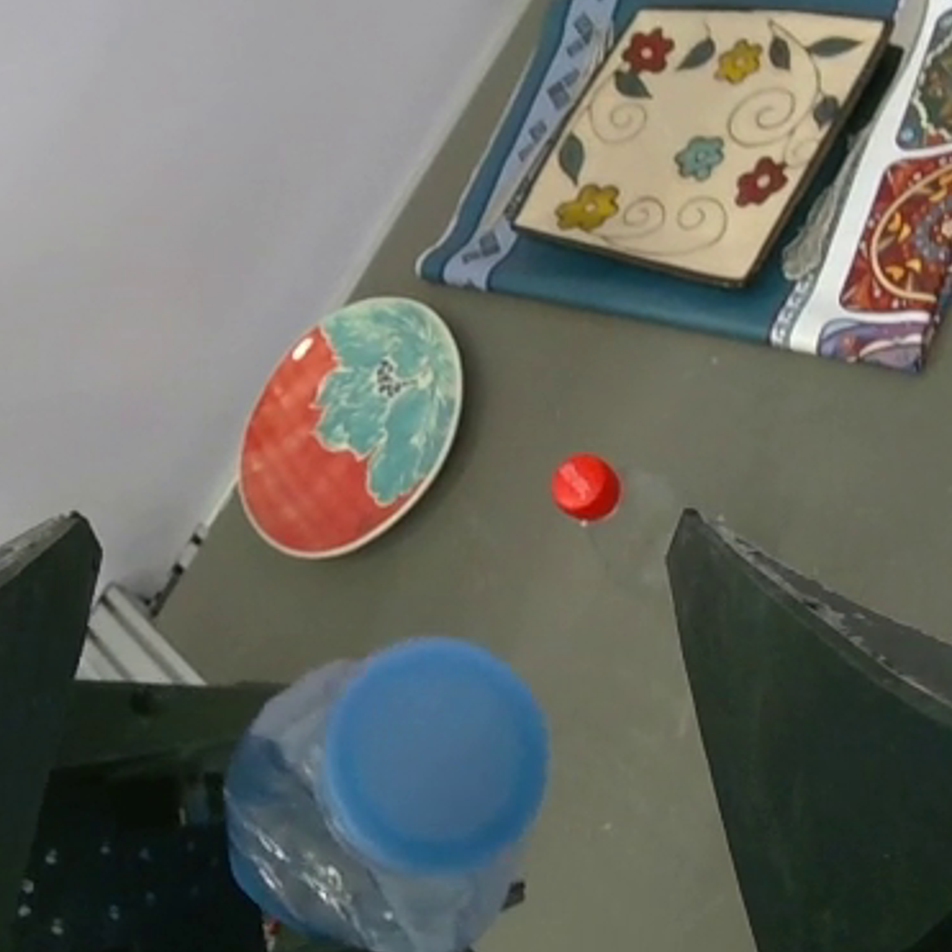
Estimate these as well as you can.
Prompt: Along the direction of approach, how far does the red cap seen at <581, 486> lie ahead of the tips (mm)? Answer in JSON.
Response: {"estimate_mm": 187}

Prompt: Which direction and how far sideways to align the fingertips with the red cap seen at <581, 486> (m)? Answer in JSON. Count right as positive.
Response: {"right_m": 0.084}

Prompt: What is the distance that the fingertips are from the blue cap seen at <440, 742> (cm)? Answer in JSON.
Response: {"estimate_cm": 3.0}

